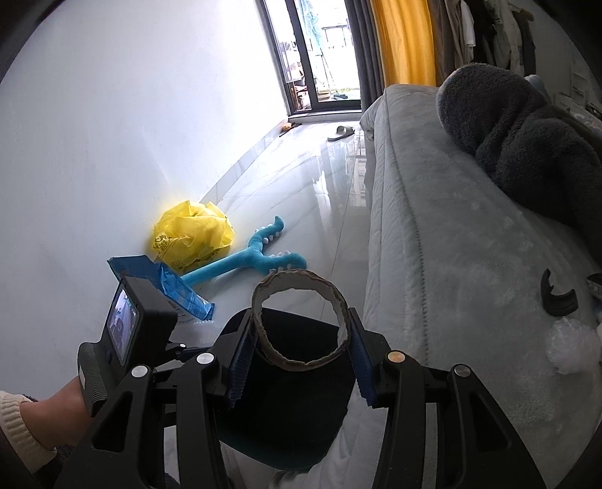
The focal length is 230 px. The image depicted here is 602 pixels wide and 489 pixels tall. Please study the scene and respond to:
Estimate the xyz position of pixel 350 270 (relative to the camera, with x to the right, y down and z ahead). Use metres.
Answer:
(0.154, 0.052, 0.718)

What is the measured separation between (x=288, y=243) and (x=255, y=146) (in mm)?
990

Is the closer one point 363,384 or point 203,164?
point 363,384

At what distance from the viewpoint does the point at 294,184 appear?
113.7cm

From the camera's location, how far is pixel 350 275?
70.3cm

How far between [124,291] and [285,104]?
88.15 inches

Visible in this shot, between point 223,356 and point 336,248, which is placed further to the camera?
point 336,248

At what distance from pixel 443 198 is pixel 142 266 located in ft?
1.97

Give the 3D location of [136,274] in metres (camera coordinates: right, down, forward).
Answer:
(-0.431, 0.055, 0.491)

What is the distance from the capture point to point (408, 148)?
330mm

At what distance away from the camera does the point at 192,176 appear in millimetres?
999

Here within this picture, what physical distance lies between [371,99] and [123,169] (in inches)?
65.37

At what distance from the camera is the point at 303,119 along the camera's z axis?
73.66 inches

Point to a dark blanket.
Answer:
(527,139)

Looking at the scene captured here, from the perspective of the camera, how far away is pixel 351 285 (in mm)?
681

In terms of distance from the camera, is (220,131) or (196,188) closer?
(196,188)

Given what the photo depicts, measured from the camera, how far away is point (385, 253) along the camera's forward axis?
24.8 cm

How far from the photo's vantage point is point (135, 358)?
116 millimetres
